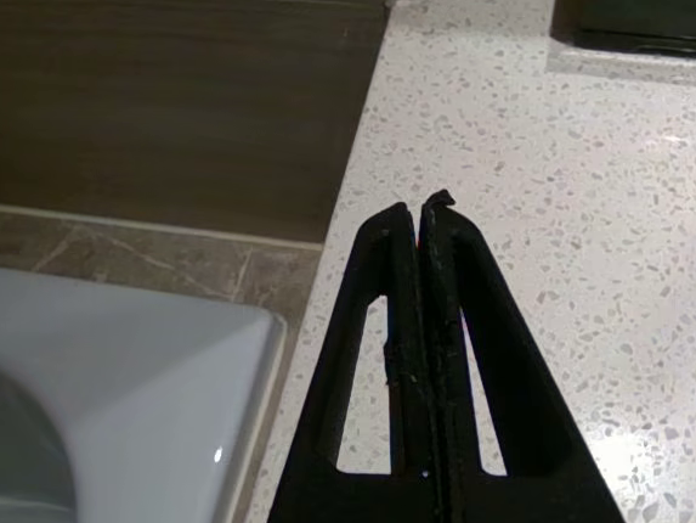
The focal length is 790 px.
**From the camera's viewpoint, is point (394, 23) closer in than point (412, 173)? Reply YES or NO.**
NO.

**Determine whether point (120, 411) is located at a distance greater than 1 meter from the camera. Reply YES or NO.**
NO.

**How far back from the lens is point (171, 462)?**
Estimated at 0.539 meters.

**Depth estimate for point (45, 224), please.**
About 0.702 meters from the camera.

